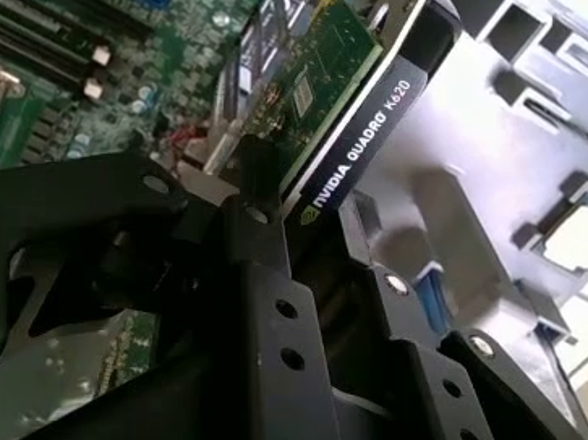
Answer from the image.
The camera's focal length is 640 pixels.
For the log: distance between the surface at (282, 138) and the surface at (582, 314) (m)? 0.431 m
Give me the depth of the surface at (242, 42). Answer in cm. 33.6 cm
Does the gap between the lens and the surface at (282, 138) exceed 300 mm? nope
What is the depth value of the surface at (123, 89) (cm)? 35.8 cm
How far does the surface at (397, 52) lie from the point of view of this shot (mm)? 124 mm
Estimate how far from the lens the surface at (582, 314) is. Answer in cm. 50.1 cm
